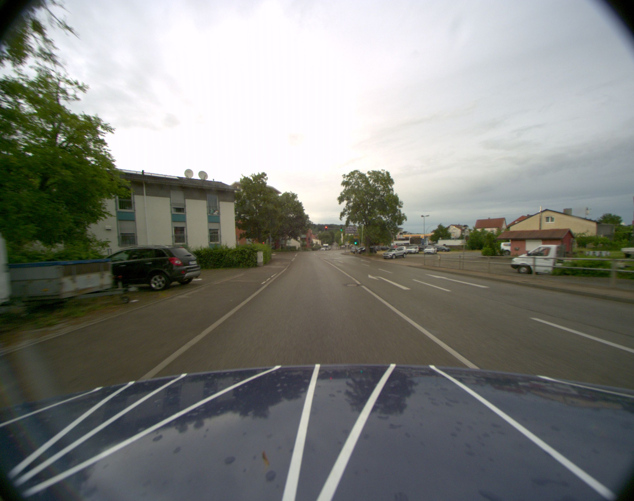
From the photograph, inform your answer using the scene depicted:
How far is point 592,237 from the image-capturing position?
38.0m

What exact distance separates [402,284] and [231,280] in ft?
28.0

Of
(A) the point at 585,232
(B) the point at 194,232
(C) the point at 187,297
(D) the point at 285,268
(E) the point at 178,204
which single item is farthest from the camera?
(A) the point at 585,232

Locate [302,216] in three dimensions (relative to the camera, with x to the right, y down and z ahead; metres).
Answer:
(-4.02, -9.48, 58.12)

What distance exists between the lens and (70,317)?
5184mm

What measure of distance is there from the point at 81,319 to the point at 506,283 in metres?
13.9

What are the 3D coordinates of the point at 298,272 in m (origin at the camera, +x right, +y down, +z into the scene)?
(-1.44, 1.35, 15.83)

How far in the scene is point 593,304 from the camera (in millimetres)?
6080

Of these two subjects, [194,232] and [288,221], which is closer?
[194,232]

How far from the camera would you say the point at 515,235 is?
87.1ft

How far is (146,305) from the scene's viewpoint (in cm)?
651

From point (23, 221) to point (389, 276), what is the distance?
55.5 ft

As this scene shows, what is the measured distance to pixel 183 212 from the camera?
21970 mm

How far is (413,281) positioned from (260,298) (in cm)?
733

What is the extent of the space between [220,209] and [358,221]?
25.8 meters

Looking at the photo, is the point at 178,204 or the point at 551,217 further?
the point at 551,217

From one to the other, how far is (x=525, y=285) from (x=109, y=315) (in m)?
13.8

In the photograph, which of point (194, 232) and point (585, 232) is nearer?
point (194, 232)

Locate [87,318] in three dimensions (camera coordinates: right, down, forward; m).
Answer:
(-5.54, 1.57, 5.35)

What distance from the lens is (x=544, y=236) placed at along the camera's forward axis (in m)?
24.2

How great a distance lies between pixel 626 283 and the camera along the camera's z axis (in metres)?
10.1

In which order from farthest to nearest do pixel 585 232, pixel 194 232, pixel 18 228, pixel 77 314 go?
pixel 585 232 > pixel 194 232 > pixel 18 228 > pixel 77 314

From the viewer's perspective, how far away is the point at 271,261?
25.7m
